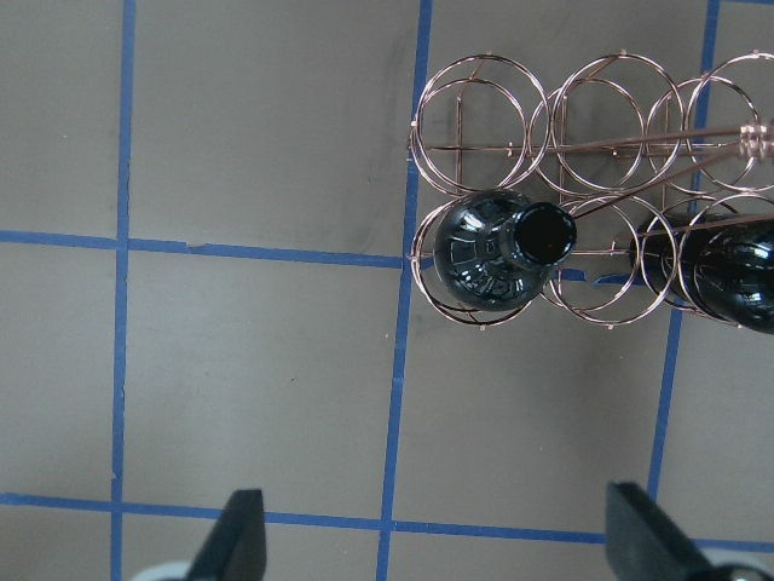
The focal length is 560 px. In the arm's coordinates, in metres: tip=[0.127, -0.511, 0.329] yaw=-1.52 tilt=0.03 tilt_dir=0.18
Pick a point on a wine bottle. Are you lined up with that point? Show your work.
Wine bottle: at (501, 242)
Spot straight below the gripper: (406, 334)
Gap right in the picture ~ 0.039 m
Gap up in the picture ~ 0.074 m
Picture right, in the arm's axes = (cos(yaw), sin(yaw)) = (cos(-1.52), sin(-1.52)) = (0.051, -0.999)
Picture up, in the arm's axes = (-sin(yaw), cos(yaw)) = (0.999, 0.051)
Move = gap right * picture right + gap up * picture up = 0.039 * (0.051, -0.999) + 0.074 * (0.999, 0.051) = (0.076, -0.035) m
New position = tip + move = (0.127, -0.511) + (0.076, -0.035) = (0.203, -0.546) m
Length of the move = sqrt(0.076**2 + (-0.035)**2) = 0.084 m
Lined up (within 0.02 m)? 0.084 >= 0.02, so no
